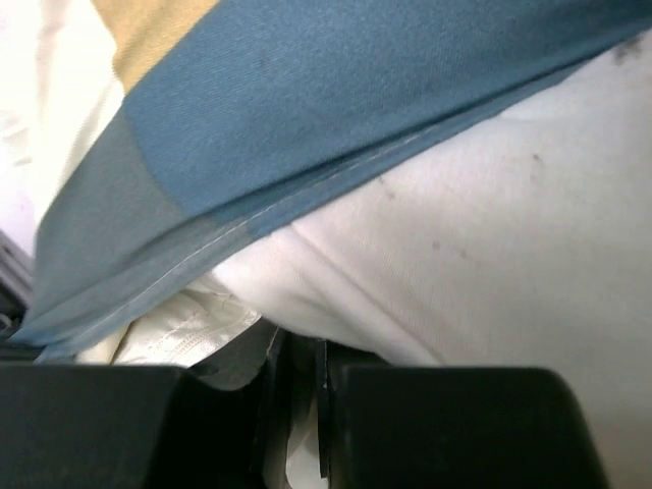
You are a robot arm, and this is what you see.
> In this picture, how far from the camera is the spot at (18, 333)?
20.5 centimeters
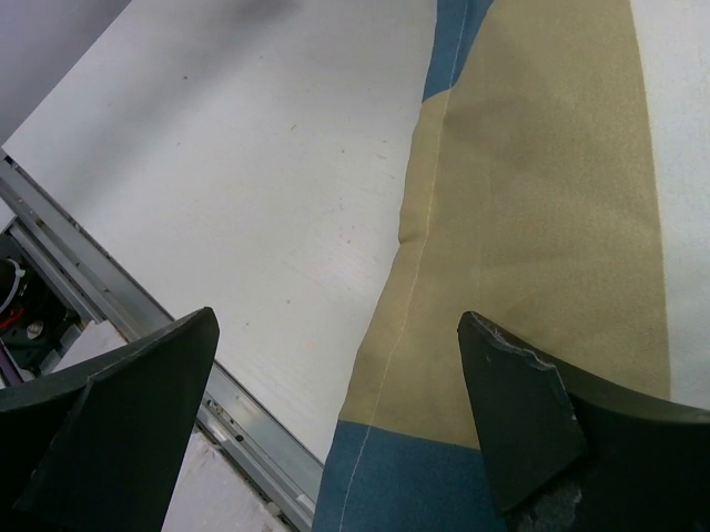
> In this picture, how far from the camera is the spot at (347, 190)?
35.7 centimeters
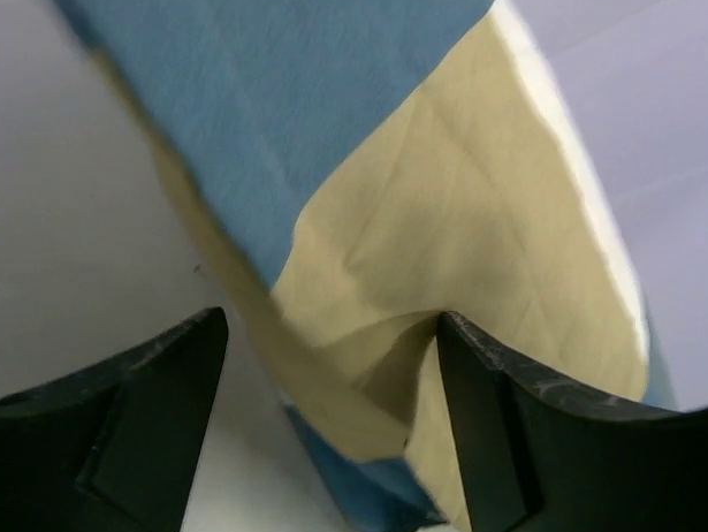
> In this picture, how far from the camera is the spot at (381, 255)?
12.1 centimeters
